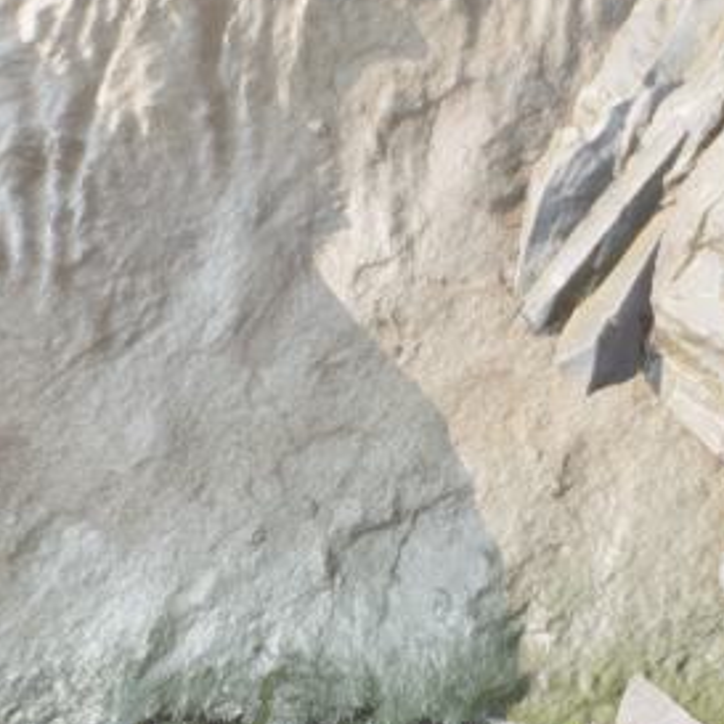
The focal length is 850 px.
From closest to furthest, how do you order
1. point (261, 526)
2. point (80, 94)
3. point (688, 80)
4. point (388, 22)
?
point (261, 526), point (688, 80), point (388, 22), point (80, 94)

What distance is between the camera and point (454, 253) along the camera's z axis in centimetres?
2184

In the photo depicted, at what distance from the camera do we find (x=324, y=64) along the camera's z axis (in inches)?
1110

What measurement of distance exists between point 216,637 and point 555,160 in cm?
1391

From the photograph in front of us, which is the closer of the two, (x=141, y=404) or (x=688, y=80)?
(x=688, y=80)

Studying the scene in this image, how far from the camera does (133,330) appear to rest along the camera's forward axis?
2443cm

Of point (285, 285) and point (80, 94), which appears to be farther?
point (80, 94)

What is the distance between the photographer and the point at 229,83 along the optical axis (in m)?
29.5

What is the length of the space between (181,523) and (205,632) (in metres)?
3.24

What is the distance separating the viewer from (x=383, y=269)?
2287 cm

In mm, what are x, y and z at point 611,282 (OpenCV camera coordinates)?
(5451, -1613, 18439)

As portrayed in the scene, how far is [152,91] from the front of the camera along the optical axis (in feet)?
96.1

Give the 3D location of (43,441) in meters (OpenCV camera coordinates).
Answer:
(-8.20, 2.24, 22.60)

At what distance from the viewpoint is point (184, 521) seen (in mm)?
19299

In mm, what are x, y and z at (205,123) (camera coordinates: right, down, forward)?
(-4761, -7172, 28012)

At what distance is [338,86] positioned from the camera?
90.6 ft

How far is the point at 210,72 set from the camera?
1187 inches

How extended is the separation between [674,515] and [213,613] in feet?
30.3

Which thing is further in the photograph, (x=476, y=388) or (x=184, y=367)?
(x=184, y=367)

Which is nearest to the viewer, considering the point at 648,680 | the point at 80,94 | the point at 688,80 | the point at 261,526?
the point at 648,680

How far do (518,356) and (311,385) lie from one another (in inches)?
204

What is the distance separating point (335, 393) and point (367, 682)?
308 inches

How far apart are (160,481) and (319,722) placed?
27.3ft
